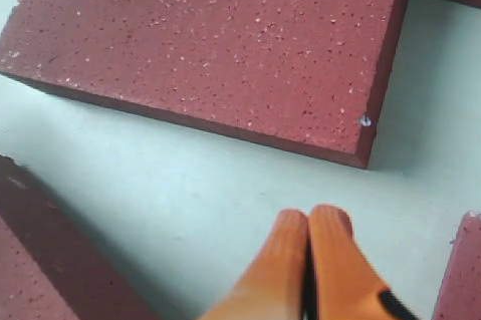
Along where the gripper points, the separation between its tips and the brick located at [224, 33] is 177 mm.
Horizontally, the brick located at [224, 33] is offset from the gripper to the left.
